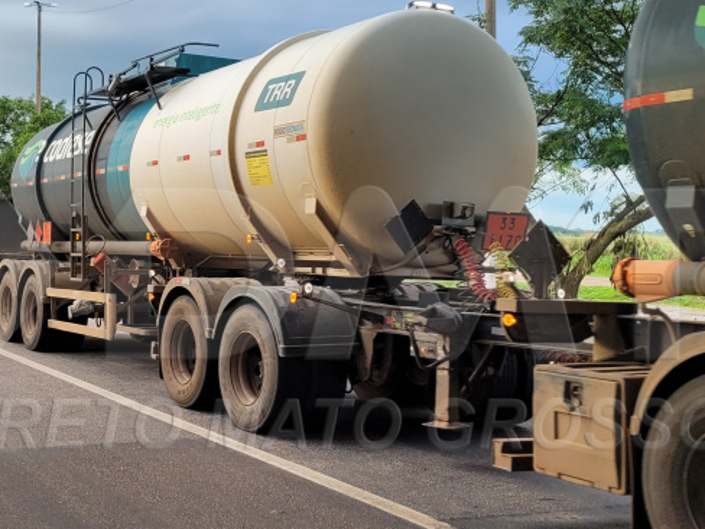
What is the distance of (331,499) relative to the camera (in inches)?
231

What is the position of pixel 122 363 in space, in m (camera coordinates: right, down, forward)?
(-2.89, 1.24, 12.05)

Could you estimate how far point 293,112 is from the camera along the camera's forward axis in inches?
293

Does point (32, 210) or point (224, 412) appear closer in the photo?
point (224, 412)

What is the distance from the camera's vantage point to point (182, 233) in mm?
9707

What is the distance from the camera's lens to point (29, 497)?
18.7 feet

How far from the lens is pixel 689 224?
186 inches

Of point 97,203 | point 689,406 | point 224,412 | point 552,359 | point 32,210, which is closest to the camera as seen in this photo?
point 689,406

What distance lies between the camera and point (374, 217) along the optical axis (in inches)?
290

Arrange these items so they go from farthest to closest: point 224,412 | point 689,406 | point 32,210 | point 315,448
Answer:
point 32,210, point 224,412, point 315,448, point 689,406

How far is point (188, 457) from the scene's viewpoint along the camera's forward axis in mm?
6844

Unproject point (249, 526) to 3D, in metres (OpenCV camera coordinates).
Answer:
(-0.56, 1.42, 5.25)

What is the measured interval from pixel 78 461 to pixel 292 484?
157cm

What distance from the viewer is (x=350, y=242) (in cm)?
760

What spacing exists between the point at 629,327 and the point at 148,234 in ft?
20.8

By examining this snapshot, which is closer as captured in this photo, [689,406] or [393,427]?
[689,406]

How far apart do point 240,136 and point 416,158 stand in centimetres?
174

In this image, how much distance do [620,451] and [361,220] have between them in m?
3.19

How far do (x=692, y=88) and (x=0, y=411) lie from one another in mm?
6393

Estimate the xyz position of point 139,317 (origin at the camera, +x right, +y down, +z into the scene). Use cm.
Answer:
(-246, 61, 1109)

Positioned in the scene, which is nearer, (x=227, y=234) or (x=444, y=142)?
(x=444, y=142)

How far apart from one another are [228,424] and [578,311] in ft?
12.4

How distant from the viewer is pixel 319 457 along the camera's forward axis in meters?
7.01
